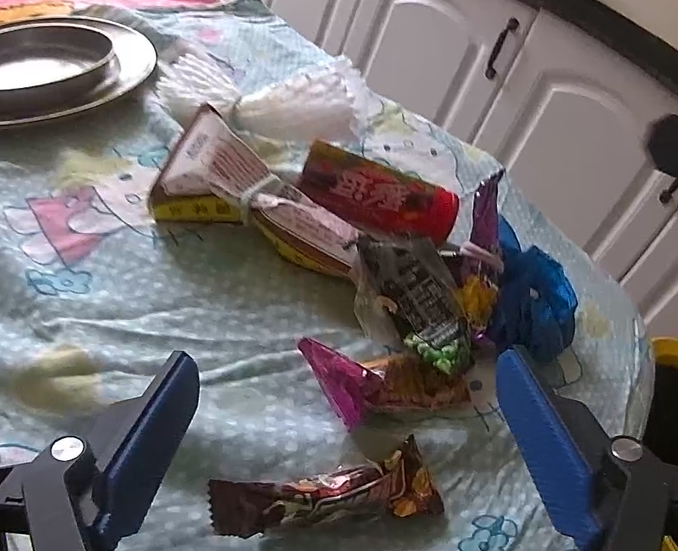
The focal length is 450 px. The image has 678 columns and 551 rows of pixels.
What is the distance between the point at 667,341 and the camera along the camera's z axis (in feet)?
1.186

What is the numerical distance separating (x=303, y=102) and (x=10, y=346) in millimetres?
186

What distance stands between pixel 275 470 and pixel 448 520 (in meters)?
0.068

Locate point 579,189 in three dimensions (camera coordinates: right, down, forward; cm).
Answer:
(43.0, -14.8, 71.5)

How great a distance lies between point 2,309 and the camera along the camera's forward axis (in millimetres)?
143

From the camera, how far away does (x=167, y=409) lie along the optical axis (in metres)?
0.094

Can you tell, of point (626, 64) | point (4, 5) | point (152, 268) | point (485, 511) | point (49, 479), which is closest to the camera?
point (49, 479)

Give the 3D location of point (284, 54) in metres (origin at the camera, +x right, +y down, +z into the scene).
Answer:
(-0.053, -0.208, 0.389)

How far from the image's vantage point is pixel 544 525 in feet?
0.501

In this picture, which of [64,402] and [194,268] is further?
[194,268]

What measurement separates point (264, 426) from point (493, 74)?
795mm

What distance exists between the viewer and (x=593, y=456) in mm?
72

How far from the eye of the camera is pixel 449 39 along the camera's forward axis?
78.2 centimetres

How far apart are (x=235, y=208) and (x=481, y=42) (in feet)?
2.436

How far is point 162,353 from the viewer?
160mm

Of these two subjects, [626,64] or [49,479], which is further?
[626,64]

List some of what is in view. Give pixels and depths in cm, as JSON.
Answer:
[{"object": "red tube", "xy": [380, 197], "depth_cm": 24.5}, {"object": "carton", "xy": [204, 175], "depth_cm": 19.1}, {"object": "pink wrapper", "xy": [380, 384], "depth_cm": 15.3}, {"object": "blue bag", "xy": [533, 307], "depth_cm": 21.5}, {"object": "bowl", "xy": [35, 72], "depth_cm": 25.4}, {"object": "dark wrapper", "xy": [416, 307], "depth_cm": 18.5}]

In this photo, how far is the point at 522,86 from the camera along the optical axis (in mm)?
718
